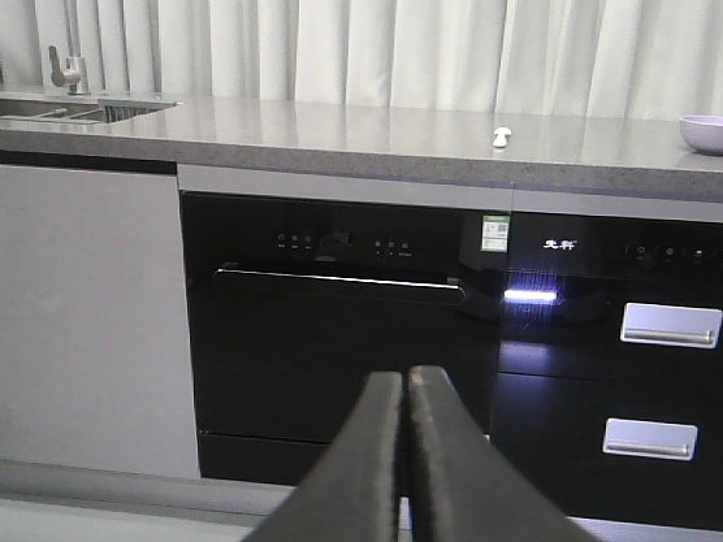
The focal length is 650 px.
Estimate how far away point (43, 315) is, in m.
1.246
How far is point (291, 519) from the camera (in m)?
0.073
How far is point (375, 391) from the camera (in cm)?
10.9
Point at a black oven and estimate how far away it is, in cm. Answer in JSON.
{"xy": [316, 294], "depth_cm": 117.2}
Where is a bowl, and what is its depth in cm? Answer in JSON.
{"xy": [709, 134], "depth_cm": 112.2}
